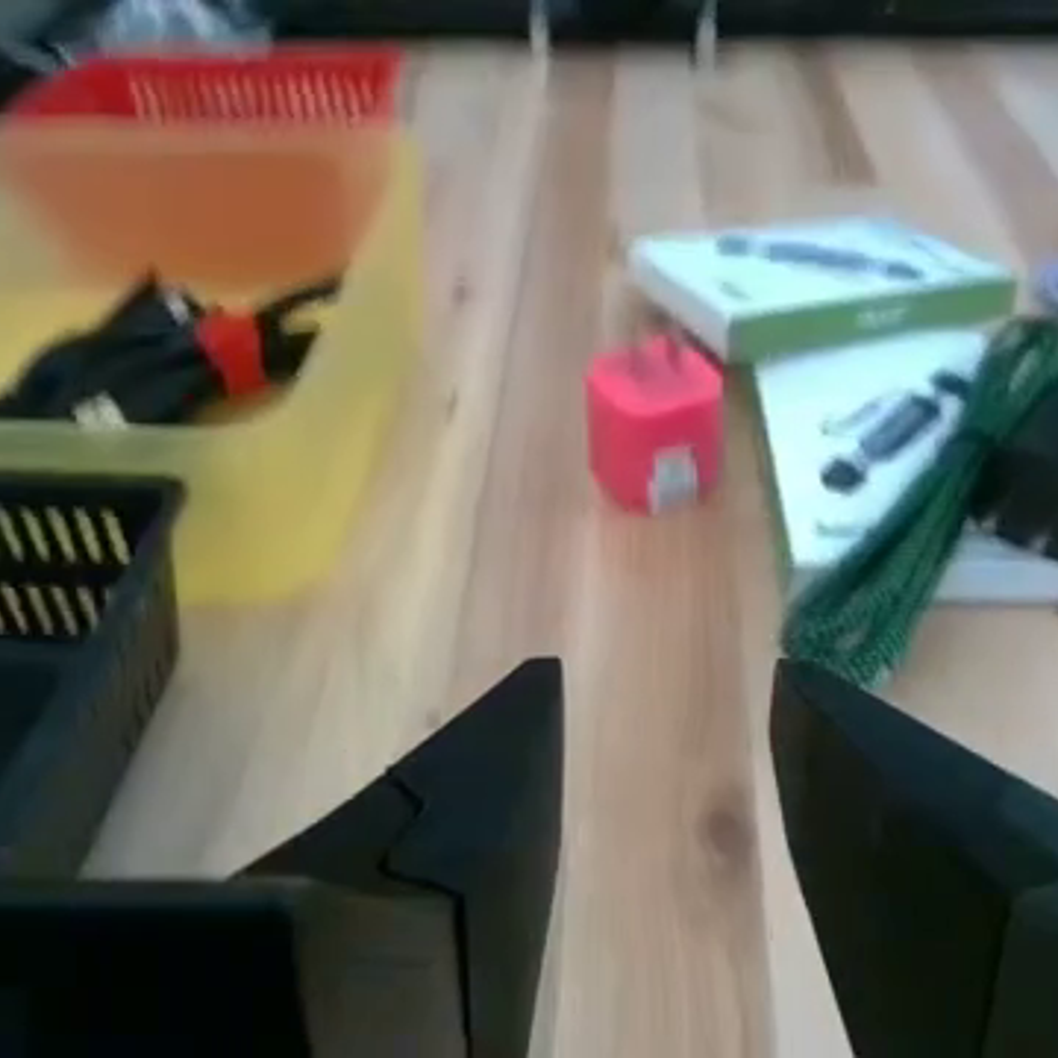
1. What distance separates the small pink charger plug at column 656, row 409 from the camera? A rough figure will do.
27 centimetres
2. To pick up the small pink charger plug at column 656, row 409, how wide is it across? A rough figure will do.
4 centimetres
